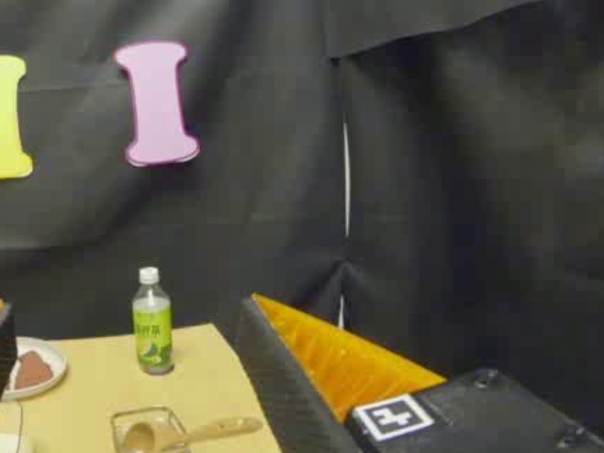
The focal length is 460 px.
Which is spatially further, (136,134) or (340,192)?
(340,192)

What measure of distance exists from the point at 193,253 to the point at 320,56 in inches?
23.84

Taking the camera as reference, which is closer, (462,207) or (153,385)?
(153,385)

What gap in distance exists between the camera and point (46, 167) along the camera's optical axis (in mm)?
813

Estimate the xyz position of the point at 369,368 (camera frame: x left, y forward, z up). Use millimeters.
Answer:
(-21, 115, -43)

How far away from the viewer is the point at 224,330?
1.079 metres

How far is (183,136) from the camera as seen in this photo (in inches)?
36.16

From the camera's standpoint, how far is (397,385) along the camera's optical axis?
0.108m

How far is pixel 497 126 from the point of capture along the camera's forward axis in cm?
73.5

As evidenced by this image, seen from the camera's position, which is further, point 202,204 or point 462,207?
point 202,204

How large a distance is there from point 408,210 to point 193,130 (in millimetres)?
519

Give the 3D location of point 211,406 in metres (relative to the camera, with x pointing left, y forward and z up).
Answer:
(0.105, 0.628, -0.312)

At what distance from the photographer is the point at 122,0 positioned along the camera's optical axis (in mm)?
797

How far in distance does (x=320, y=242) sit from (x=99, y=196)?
546 millimetres

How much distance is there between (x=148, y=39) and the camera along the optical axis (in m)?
0.844

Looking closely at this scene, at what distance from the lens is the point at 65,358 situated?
2.172 feet

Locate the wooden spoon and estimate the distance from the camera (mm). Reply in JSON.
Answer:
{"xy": [188, 435], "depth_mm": 431}

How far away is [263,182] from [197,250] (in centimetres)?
23.2
